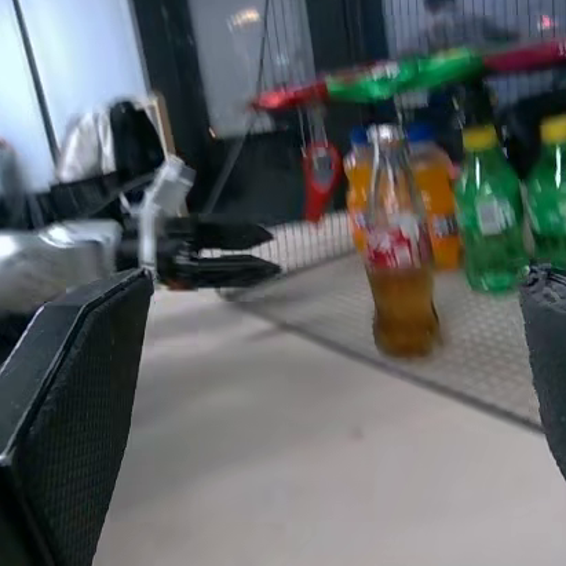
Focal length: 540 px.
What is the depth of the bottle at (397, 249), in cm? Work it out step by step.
True span: about 17.3 cm
Opposite edges: (385, 126), (408, 357)
Apparent span = sqrt((408 - 385)^2 + (357 - 126)^2) = 232 px
Distance = focal length * true span / apparent span = 540 * 17.3 / 232 = 40.3 cm
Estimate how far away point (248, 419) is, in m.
0.368
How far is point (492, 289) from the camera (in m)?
0.490
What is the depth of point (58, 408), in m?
0.064
